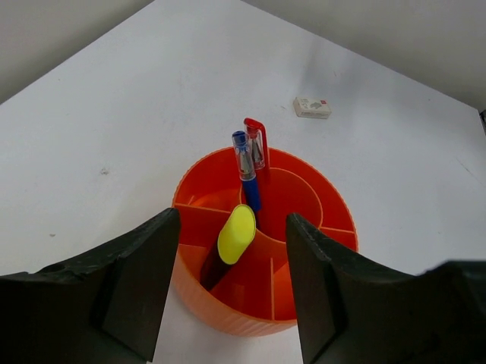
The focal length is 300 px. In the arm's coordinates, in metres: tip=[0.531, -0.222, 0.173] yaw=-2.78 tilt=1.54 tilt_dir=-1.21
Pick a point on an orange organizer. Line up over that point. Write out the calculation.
Orange organizer: at (260, 287)
Going straight down, the gripper lands at: (208, 273)
Offset right in the picture: about 0.039 m
Offset up in the picture: about -0.004 m
Picture right, in the arm's axes = (cos(yaw), sin(yaw)) = (cos(-2.78), sin(-2.78)) = (-0.935, -0.354)
Picture up, in the arm's axes = (-sin(yaw), cos(yaw)) = (0.354, -0.935)
Move = offset right * picture right + offset up * picture up = 0.039 * (-0.935, -0.354) + (-0.004) * (0.354, -0.935) = (-0.038, -0.010) m
New position = tip + move = (0.531, -0.222) + (-0.038, -0.010) = (0.493, -0.232) m
Length of the move = sqrt((-0.038)^2 + (-0.010)^2) = 0.039 m
Lined up before the move (within 0.02 m)? 0.039 >= 0.02, so no
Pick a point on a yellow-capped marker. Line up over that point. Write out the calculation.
Yellow-capped marker: at (237, 234)
Going straight down, the gripper lands at: (208, 273)
Offset right in the picture: about 0.009 m
Offset up in the picture: about 0.007 m
Picture right, in the arm's axes = (cos(yaw), sin(yaw)) = (cos(-2.78), sin(-2.78)) = (-0.935, -0.354)
Picture up, in the arm's axes = (-sin(yaw), cos(yaw)) = (0.354, -0.935)
Move = offset right * picture right + offset up * picture up = 0.009 * (-0.935, -0.354) + 0.007 * (0.354, -0.935) = (-0.006, -0.010) m
New position = tip + move = (0.531, -0.222) + (-0.006, -0.010) = (0.525, -0.232) m
Length of the move = sqrt((-0.006)^2 + (-0.010)^2) = 0.012 m
Lined up before the move (within 0.02 m)? 0.012 < 0.02, so yes
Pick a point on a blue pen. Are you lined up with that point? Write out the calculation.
Blue pen: at (240, 138)
Going straight down, the gripper lands at: (208, 273)
Offset right in the picture: about 0.003 m
Offset up in the picture: about 0.054 m
Picture right, in the arm's axes = (cos(yaw), sin(yaw)) = (cos(-2.78), sin(-2.78)) = (-0.935, -0.354)
Picture up, in the arm's axes = (-sin(yaw), cos(yaw)) = (0.354, -0.935)
Move = offset right * picture right + offset up * picture up = 0.003 * (-0.935, -0.354) + 0.054 * (0.354, -0.935) = (0.016, -0.052) m
New position = tip + move = (0.531, -0.222) + (0.016, -0.052) = (0.547, -0.274) m
Length of the move = sqrt(0.016^2 + (-0.052)^2) = 0.054 m
Lined up (within 0.02 m)? 0.054 >= 0.02, so no
